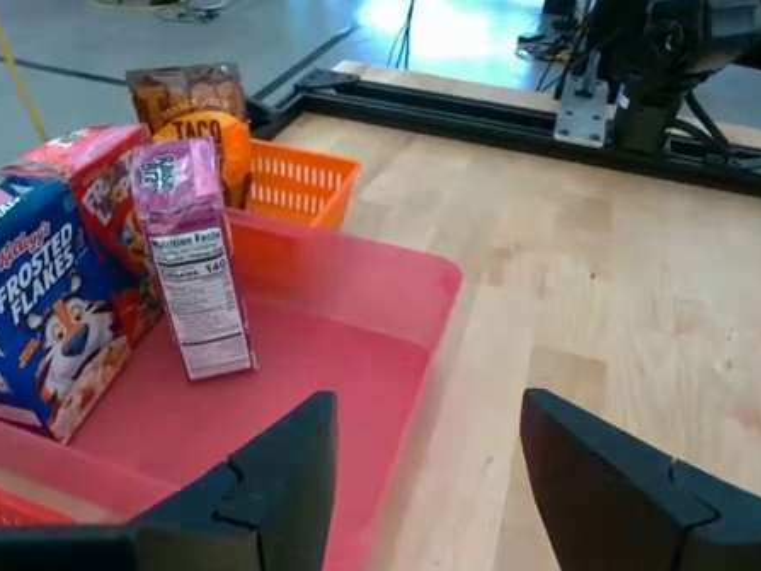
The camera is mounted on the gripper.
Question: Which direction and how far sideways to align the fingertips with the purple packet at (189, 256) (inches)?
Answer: 3.9 inches left

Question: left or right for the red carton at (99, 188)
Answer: left

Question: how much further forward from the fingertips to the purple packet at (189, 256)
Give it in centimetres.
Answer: 15.8 centimetres

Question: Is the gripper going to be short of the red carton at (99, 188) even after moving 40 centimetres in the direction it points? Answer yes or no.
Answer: no

